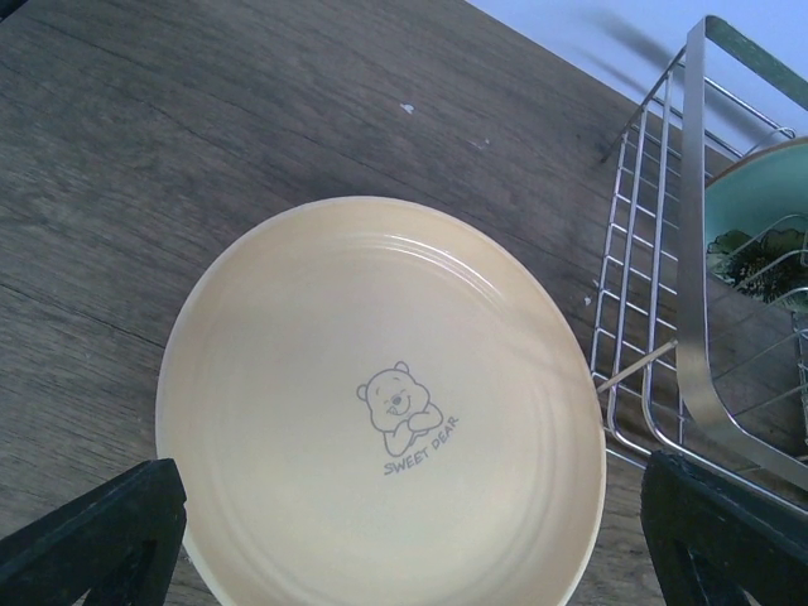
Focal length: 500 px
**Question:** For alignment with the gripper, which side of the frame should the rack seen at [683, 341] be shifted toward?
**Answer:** left

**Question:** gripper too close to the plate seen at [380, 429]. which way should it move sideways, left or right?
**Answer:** right

